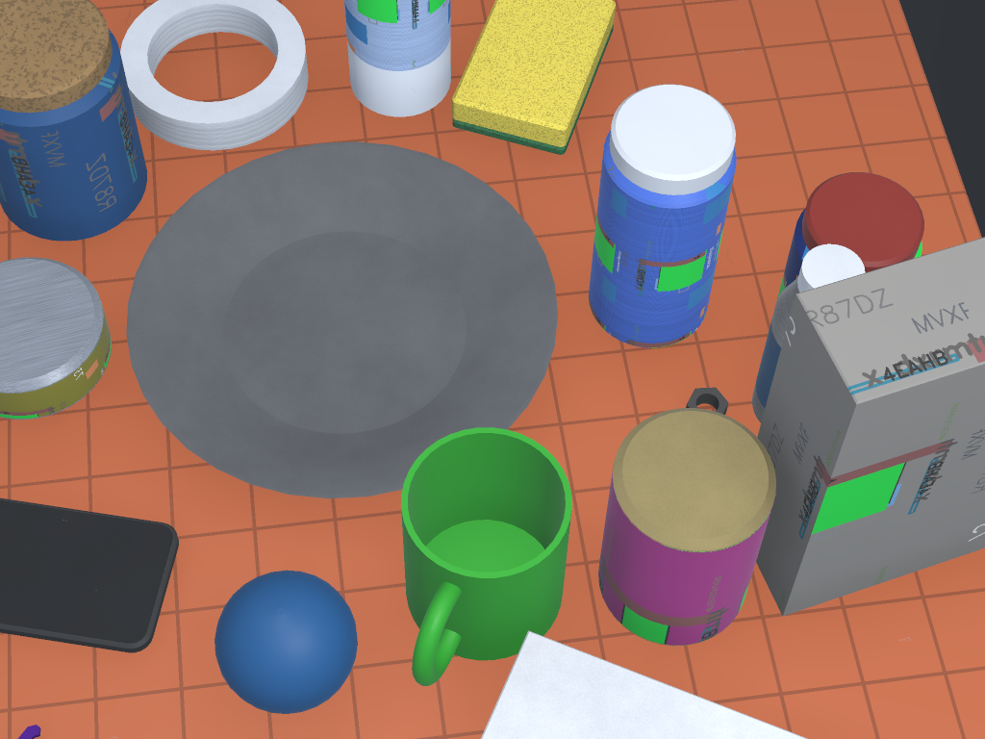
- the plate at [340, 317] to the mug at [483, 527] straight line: 5.9 inches
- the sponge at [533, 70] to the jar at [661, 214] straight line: 8.3 inches
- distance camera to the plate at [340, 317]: 39.4 inches
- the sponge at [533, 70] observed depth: 42.1 inches
